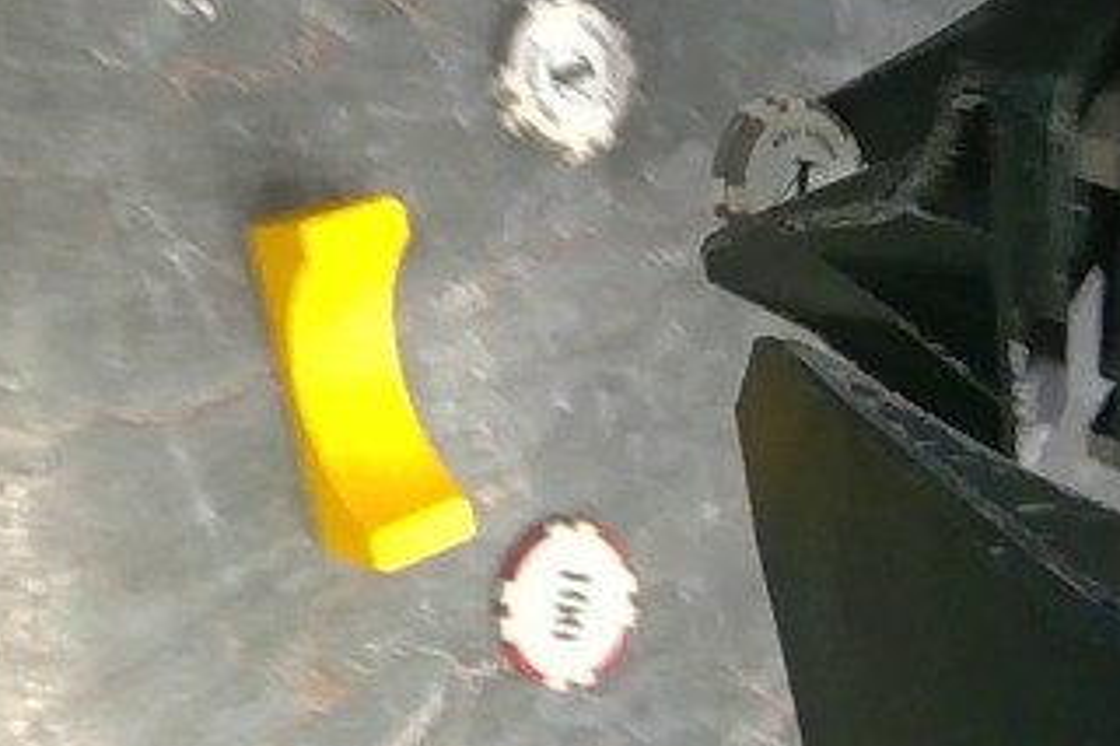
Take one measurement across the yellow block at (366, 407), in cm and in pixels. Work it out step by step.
Physical size ≈ 7.8 cm
Opposite edges: (323, 209), (402, 568)
Size in the image = √((402 − 323)² + (568 − 209)²) = 368 px
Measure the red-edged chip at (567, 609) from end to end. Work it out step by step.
Physical size ≈ 4.1 cm
Opposite edges: (567, 516), (567, 688)
Size in the image = 688 − 516 = 172 px
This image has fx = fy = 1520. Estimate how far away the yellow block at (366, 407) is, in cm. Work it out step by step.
Depth = focal length × physical size / size in the image = 1520 × 7.8 / 368 = 32.2 cm
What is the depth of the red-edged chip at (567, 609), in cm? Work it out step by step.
Depth = focal length × physical size / size in the image = 1520 × 4.1 / 172 = 36.2 cm
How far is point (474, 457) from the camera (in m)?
0.359
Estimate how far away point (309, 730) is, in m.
0.336
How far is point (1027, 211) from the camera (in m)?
0.226
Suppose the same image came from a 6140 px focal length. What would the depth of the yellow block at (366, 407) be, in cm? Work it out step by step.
Depth = focal length × physical size / size in the image = 6140 × 7.8 / 368 = 130.1 cm
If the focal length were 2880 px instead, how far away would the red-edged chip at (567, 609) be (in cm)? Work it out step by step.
Depth = focal length × physical size / size in the image = 2880 × 4.1 / 172 = 68.7 cm
